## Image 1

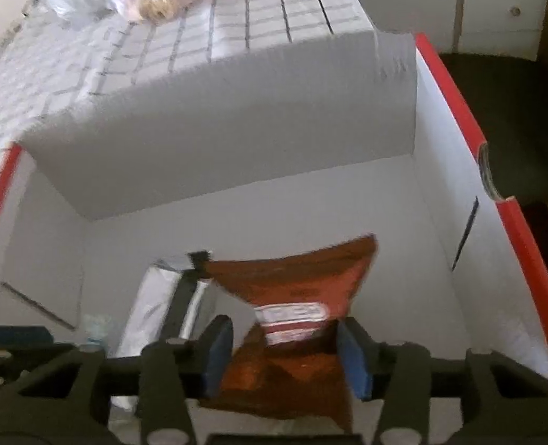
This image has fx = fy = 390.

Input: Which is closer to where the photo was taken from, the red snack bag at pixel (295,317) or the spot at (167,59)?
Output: The red snack bag at pixel (295,317)
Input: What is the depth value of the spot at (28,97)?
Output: 18.8in
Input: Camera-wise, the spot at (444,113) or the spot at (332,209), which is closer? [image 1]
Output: The spot at (444,113)
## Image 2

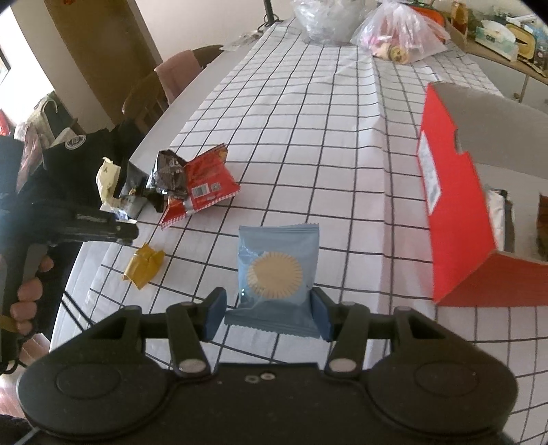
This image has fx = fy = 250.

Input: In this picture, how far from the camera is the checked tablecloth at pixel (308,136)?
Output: 13.2in
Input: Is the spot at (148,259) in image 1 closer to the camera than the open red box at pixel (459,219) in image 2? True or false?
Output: False
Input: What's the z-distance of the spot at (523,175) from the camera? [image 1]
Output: 23.0in
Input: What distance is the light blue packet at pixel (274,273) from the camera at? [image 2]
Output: 5.4in
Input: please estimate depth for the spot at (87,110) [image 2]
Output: 56.4in
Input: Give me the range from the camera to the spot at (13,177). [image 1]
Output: 8.5in
